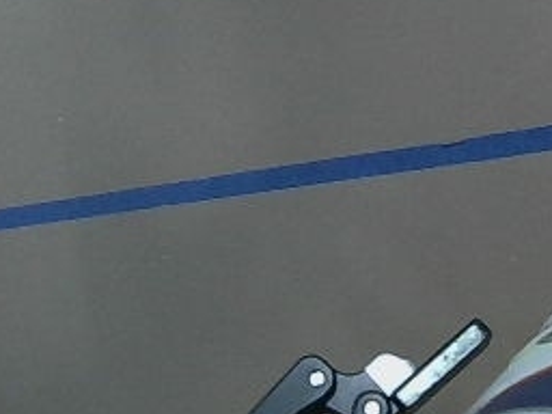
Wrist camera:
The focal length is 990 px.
What's the camera-distance offset of point column 20, row 171 beyond point column 473, row 44?
3.9 inches
What's the camera-distance offset of point column 152, row 80 beyond point column 507, row 253?
2.5 inches
What's the camera-distance offset of point column 11, row 341 beyond point column 320, row 380?
8.2 inches
How much distance lies between point column 152, row 80 and point column 20, row 171, point to point?
3.3 inches
Estimate the distance between the camera and point column 22, row 350.
19.8 inches
